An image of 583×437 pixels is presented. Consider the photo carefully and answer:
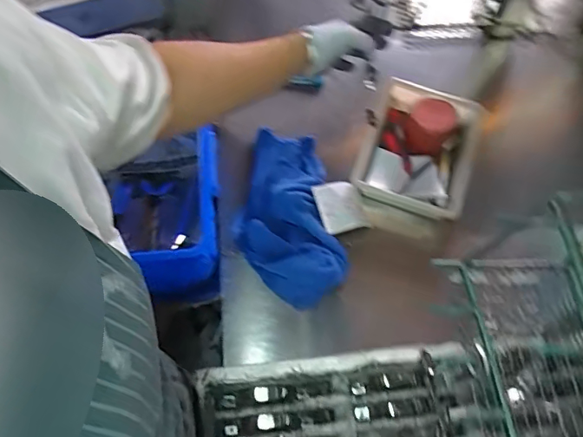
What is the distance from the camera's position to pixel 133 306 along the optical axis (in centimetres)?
31.4

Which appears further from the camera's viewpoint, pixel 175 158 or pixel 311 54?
pixel 175 158

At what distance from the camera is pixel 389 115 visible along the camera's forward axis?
916 mm

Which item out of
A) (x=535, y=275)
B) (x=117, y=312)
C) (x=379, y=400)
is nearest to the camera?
(x=117, y=312)

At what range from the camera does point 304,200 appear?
0.777m

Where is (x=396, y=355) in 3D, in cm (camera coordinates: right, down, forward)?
(13.6, 17.9, 64.3)

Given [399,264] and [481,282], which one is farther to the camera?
[399,264]

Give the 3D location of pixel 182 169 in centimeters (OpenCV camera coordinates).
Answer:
(-20.0, -9.0, 90.9)

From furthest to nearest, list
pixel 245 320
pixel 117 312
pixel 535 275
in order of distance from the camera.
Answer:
pixel 245 320
pixel 535 275
pixel 117 312

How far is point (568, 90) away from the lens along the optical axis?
1.023 m

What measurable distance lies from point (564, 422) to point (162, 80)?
63.2cm

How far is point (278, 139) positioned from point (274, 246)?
0.703ft

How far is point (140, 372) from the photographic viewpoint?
0.301m

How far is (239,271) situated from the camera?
0.784 m

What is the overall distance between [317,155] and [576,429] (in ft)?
1.778

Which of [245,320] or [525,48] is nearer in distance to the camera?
[245,320]

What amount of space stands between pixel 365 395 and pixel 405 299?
6.68 inches

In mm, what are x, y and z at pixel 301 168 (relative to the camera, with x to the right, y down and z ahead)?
(17, -83, 826)

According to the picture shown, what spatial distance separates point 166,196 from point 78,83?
59.5 centimetres

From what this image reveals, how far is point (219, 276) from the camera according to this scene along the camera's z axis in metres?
0.784

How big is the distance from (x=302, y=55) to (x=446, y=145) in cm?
41.6

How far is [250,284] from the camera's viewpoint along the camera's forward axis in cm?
77.7

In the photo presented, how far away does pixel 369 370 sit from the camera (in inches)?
25.27
